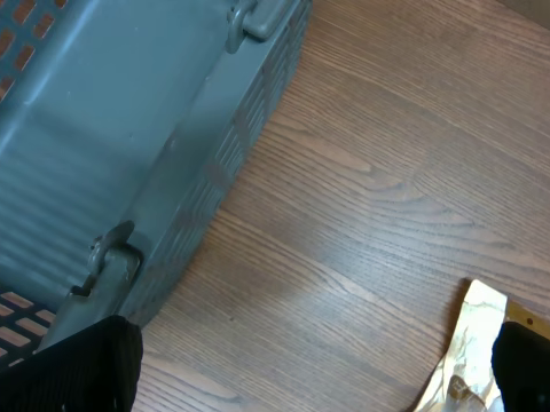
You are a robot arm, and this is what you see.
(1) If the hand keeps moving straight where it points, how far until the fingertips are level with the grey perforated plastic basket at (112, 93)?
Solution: 33.4 centimetres
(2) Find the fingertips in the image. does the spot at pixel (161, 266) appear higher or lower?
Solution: Higher
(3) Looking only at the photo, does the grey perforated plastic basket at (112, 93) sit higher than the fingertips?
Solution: Yes
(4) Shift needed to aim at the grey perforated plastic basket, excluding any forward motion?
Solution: Left: 21.3 centimetres, up: 0.8 centimetres
